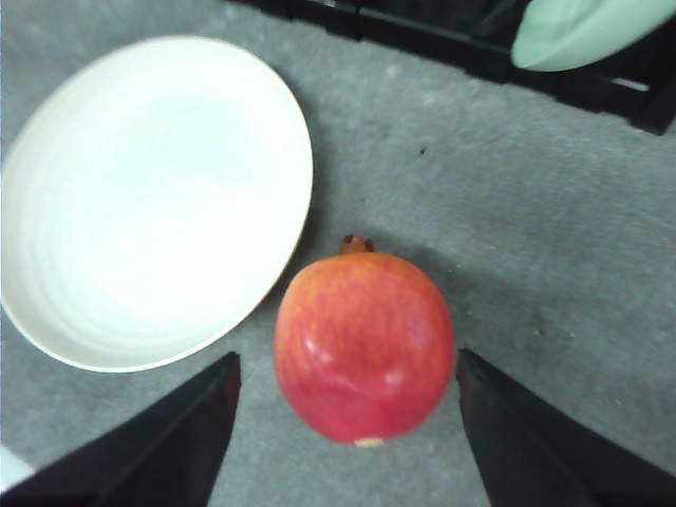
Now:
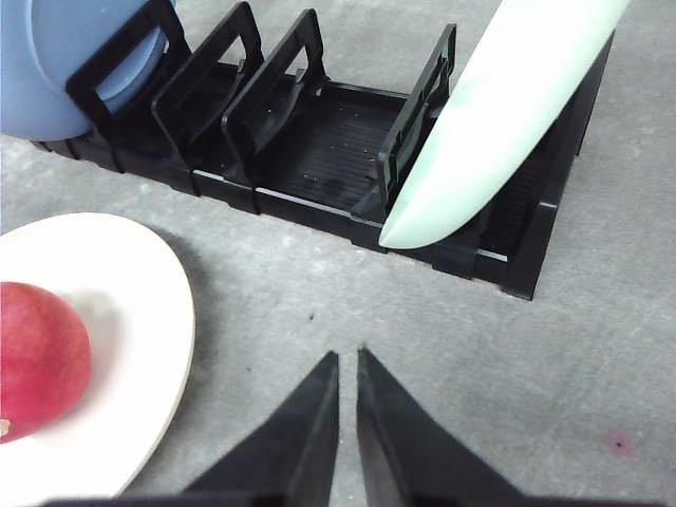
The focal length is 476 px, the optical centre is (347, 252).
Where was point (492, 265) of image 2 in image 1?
[626, 97]
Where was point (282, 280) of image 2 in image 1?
[390, 113]
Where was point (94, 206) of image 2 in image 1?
[179, 32]
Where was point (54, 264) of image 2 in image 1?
[151, 94]
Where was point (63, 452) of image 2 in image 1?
[194, 270]
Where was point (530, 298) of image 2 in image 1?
[661, 133]
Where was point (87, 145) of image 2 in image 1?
out of view
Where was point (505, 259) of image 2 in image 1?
[646, 89]
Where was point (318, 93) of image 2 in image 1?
out of view
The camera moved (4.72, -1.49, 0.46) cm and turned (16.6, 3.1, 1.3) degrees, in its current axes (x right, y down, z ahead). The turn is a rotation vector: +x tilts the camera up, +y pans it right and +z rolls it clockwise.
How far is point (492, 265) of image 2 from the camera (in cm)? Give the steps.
Same point in image 1: (626, 97)
Lens distortion: small
Corrected for the turn = (626, 97) rotated by (-16.6, -3.1, -1.3) degrees = (578, 237)
Shift in x = 578 - 492 = 86 px
Pixels from centre = 578 - 347 = 231 px
Depth = (focal length × move right - pixels from centre × move ahead) / shift = (476 × 4.72 - 231 × 0.46) / 86 = (2246.72 - 106.26) / 86 = 2140.46 / 86 = 24.9 cm
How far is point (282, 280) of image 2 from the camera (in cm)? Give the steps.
Same point in image 1: (390, 113)
Lens distortion: small
Corrected for the turn = (390, 113) rotated by (-16.6, -3.1, -1.3) degrees = (361, 254)
Shift in x = 361 - 282 = 79 px
Pixels from centre = 361 - 347 = 14 px
Depth = (focal length × move right - pixels from centre × move ahead) / shift = (476 × 4.72 - 14 × 0.46) / 79 = (2246.72 - 6.44) / 79 = 2240.28 / 79 = 28.4 cm
